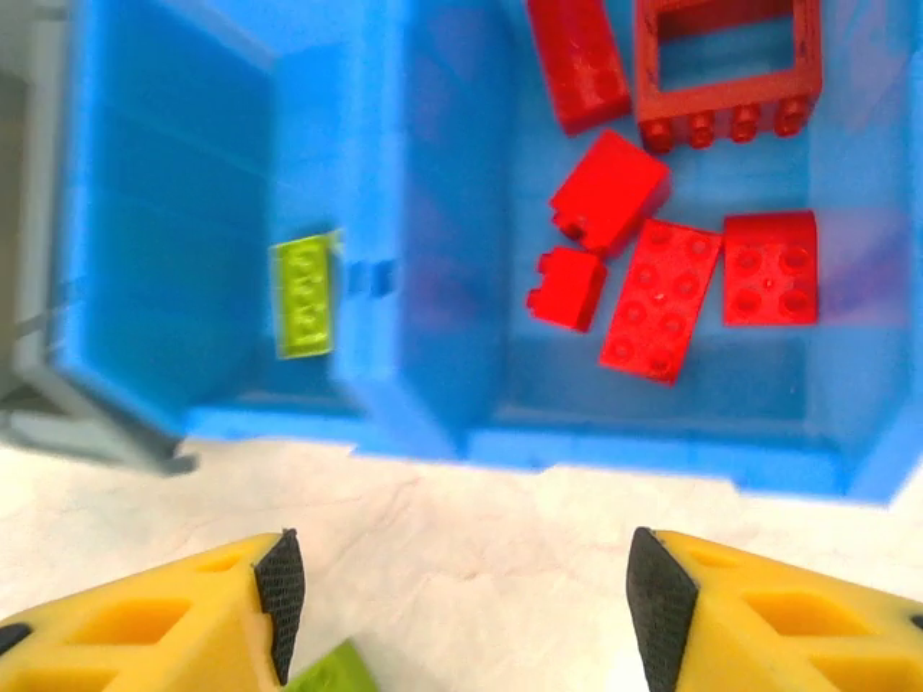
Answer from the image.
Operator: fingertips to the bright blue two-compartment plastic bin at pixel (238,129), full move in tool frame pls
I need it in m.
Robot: 0.124 metres left; 0.043 metres up; 0.270 metres forward
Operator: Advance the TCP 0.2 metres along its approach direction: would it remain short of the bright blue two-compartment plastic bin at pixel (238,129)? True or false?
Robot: true
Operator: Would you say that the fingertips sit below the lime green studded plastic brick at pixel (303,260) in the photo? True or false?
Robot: true
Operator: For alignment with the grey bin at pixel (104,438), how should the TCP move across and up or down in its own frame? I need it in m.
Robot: 0.186 metres left; 0.100 metres down
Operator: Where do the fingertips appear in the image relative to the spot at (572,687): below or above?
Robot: above
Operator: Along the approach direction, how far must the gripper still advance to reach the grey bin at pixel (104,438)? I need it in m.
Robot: 0.175 metres
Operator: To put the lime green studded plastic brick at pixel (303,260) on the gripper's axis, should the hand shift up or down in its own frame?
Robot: down
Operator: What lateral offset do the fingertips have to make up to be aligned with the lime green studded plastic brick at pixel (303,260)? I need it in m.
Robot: 0.085 metres left
